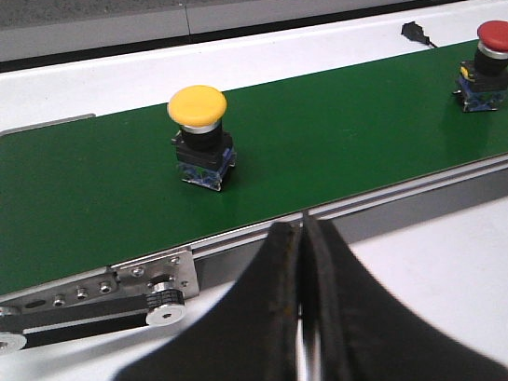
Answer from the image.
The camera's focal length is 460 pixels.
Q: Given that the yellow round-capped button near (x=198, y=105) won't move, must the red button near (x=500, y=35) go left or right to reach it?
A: Left.
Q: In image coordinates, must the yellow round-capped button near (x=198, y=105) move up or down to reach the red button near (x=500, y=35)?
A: Up.
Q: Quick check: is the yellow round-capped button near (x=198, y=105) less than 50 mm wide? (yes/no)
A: Yes.
